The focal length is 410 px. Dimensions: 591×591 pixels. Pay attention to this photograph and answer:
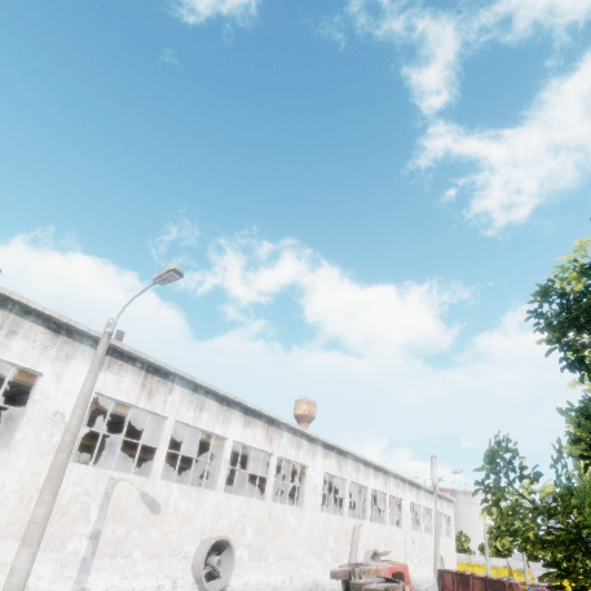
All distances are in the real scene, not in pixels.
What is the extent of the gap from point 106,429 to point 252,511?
18.3 meters

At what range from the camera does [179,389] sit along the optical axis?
19.5 meters

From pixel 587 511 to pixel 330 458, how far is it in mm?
26662

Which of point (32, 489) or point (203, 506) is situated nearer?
point (32, 489)

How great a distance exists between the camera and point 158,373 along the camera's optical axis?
1877cm

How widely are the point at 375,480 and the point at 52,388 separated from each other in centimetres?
2862

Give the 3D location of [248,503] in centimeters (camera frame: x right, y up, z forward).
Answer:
(-246, -1127, 2179)

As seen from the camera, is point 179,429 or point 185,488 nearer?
point 185,488

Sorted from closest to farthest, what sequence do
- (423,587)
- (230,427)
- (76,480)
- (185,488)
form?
(76,480) → (185,488) → (230,427) → (423,587)

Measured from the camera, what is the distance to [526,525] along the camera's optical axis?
523 centimetres

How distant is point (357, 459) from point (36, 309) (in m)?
26.5

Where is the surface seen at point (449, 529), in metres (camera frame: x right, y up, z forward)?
(19.67, -30.03, 50.45)

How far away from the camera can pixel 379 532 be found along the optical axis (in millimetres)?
33866

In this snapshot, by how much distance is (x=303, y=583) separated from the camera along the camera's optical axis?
2421 cm

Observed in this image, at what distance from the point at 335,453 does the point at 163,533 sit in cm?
1571

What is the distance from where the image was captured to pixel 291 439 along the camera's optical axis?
2611cm

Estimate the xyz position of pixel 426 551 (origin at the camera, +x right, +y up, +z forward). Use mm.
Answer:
(13890, -27301, 41950)

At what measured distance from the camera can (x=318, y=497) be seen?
2737cm

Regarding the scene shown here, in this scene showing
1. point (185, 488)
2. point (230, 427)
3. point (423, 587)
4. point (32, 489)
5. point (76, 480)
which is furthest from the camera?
point (423, 587)

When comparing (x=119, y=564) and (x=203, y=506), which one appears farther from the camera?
(x=203, y=506)

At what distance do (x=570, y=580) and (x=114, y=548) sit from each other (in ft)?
53.0

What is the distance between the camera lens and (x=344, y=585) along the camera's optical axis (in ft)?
60.4

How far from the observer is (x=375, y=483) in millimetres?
35000
